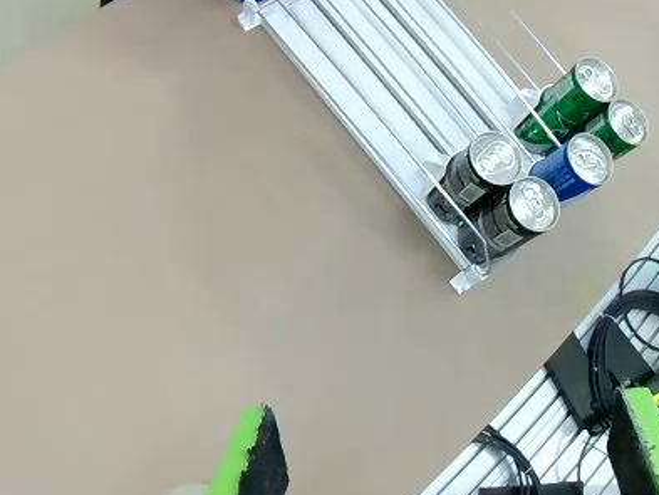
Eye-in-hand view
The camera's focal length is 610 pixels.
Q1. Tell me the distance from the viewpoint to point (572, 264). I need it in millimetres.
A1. About 647 mm.

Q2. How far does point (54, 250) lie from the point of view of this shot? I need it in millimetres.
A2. About 531 mm.

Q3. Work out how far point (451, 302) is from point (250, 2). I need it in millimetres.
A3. About 381 mm.

